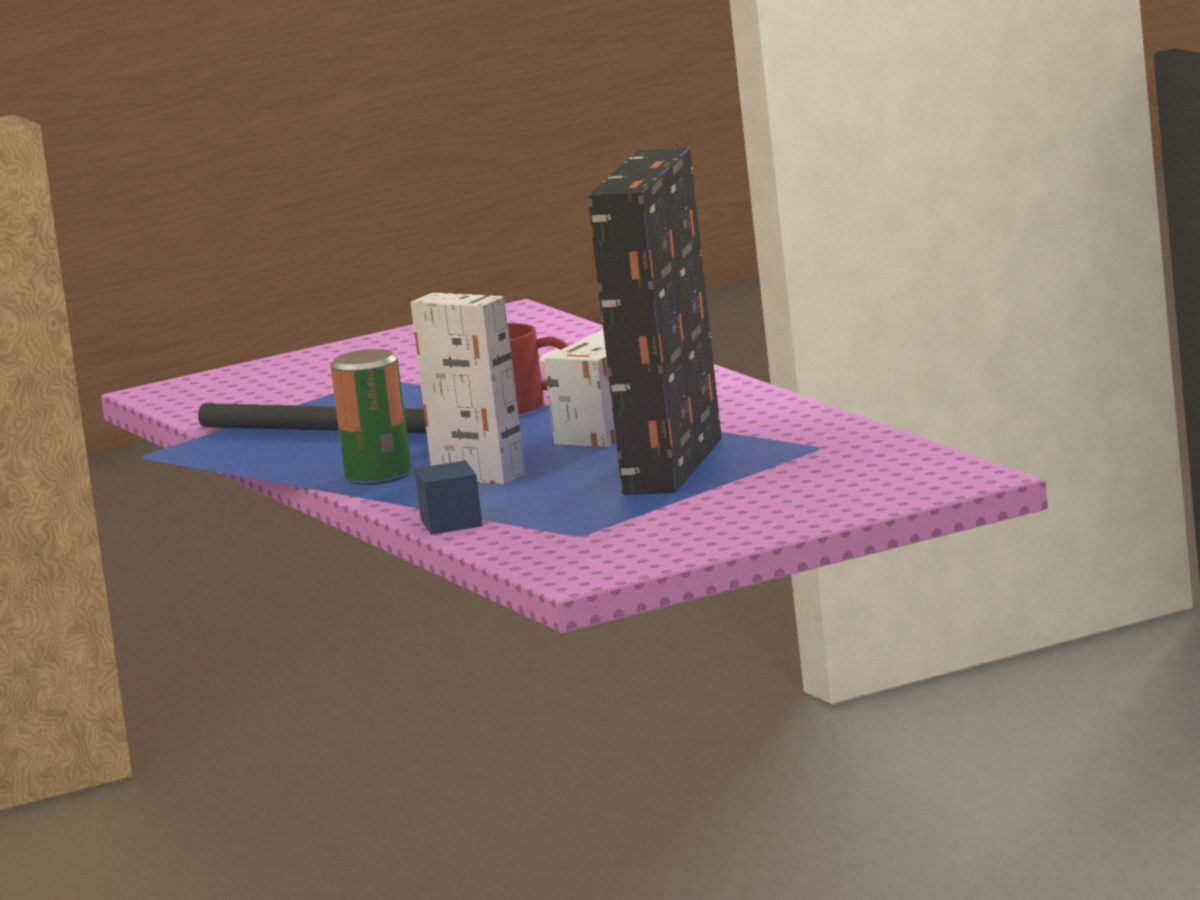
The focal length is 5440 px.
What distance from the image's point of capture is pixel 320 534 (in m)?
7.920

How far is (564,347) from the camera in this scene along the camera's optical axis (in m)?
5.513

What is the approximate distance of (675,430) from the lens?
5.152 meters

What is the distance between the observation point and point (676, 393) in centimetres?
516.1

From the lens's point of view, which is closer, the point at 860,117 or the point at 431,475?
the point at 431,475

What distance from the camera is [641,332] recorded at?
16.766 feet

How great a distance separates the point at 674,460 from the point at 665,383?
76mm

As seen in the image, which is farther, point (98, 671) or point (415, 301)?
point (98, 671)

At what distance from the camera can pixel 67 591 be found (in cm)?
680.2

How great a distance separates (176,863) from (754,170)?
111.1 cm

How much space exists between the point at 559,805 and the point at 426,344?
144.9 cm

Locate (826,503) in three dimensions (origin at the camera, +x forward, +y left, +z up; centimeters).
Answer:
(505.3, -21.0, -5.0)

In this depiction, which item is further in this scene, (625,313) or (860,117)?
(860,117)

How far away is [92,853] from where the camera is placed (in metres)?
6.618

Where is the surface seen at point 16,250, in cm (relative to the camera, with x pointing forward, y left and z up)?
(668.9, 71.7, 24.5)

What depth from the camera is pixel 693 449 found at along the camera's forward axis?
5.213 meters

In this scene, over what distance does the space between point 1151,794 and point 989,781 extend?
8.43 inches
